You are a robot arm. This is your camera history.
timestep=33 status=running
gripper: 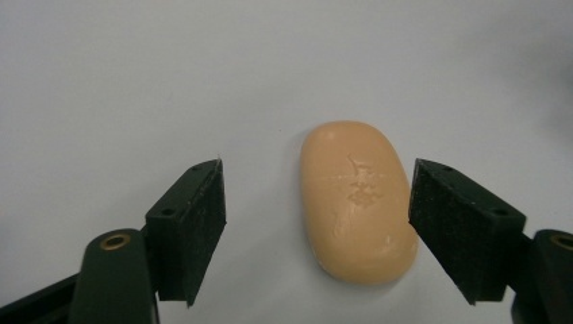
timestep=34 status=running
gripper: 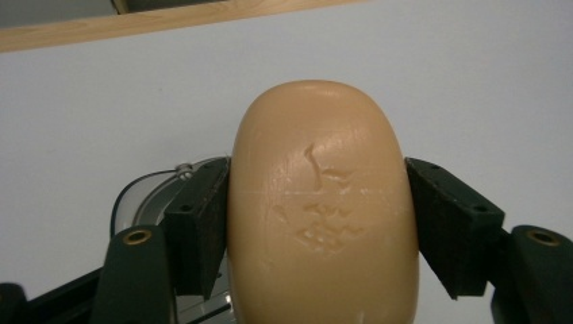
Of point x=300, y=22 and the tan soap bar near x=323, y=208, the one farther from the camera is point x=300, y=22.
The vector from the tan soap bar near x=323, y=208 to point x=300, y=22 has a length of 32.4 centimeters.
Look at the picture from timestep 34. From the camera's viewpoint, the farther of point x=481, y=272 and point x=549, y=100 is point x=549, y=100.
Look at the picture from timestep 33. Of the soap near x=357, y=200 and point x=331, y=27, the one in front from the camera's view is the soap near x=357, y=200.
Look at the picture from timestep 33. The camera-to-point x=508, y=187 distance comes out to 18.0 centimeters.
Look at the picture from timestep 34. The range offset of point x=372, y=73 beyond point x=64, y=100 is 4.9 centimeters.
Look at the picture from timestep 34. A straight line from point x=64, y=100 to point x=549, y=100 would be 46.9 centimeters long.
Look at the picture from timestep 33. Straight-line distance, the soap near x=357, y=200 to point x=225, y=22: 19.7 centimeters.
